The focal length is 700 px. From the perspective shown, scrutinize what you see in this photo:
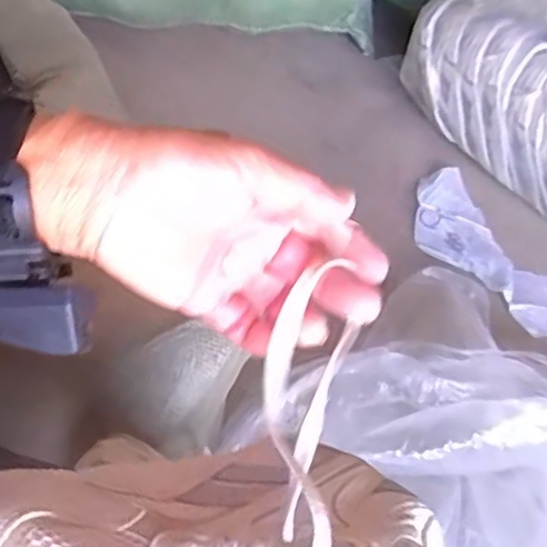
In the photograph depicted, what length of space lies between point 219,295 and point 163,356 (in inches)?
11.70

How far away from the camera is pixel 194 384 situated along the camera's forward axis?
0.602 meters

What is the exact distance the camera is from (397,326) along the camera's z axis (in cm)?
83.4

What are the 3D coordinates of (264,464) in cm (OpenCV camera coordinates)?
(-0.5, 8.8, 32.8)

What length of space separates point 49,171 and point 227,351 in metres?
0.359

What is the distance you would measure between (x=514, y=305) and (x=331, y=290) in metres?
0.662

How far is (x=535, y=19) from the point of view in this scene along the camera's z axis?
975mm

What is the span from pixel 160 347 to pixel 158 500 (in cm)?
30.8

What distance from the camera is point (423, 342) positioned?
2.664ft

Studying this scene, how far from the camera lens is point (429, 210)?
103.4 centimetres

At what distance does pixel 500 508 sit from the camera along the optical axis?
643 millimetres

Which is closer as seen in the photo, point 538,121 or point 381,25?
point 538,121

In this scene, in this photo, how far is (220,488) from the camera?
310mm

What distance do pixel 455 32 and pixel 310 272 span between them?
844 mm

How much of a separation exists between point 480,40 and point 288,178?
32.59 inches

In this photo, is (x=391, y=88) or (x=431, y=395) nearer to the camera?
(x=431, y=395)

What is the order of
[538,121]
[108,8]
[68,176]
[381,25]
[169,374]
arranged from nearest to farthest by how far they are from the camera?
1. [68,176]
2. [169,374]
3. [538,121]
4. [108,8]
5. [381,25]

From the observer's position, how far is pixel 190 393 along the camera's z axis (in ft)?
1.975

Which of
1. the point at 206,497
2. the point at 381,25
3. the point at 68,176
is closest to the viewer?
the point at 68,176

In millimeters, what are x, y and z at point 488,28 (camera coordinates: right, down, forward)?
(308, -353, 1024)

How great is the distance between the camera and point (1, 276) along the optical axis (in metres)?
0.286

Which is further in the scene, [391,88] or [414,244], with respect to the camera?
[391,88]

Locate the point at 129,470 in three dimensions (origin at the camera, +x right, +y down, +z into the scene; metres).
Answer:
(-0.063, 0.087, 0.309)
